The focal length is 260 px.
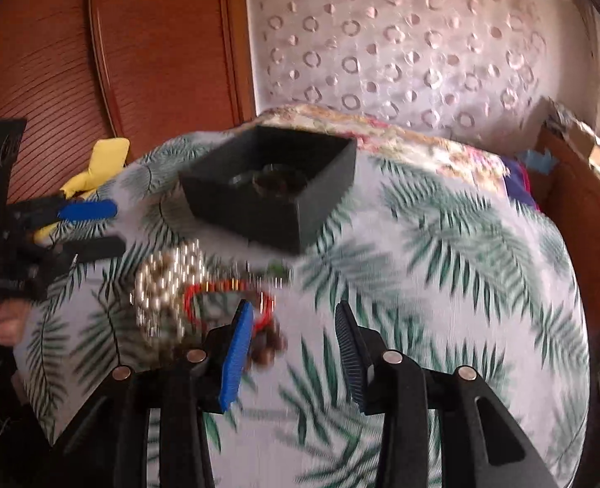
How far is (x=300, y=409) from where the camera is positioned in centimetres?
12.4

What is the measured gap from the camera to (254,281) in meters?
0.19

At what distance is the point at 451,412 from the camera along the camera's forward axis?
54mm

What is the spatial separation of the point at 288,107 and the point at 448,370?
1446mm

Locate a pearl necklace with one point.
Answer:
[167,284]

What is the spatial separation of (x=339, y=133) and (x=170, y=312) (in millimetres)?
1176

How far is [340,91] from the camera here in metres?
1.79

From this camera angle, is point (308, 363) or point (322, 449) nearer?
point (322, 449)

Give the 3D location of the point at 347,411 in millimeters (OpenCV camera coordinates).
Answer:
(27, 95, 121)

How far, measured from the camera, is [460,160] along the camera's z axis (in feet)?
3.15

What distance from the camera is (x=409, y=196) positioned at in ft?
0.86

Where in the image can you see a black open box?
[270,188]

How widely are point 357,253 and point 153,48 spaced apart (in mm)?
1081

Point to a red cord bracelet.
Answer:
(229,292)

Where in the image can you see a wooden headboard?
(129, 48)

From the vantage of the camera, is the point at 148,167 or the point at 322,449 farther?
the point at 148,167

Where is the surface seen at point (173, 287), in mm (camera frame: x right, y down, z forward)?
(-90, 31, 165)

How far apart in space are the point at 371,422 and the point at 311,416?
3.5cm

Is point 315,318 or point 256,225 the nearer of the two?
point 315,318

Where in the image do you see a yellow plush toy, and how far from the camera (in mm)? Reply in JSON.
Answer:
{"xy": [96, 168], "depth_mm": 477}

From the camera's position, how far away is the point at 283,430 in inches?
4.51

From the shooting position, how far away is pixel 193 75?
2.955 feet
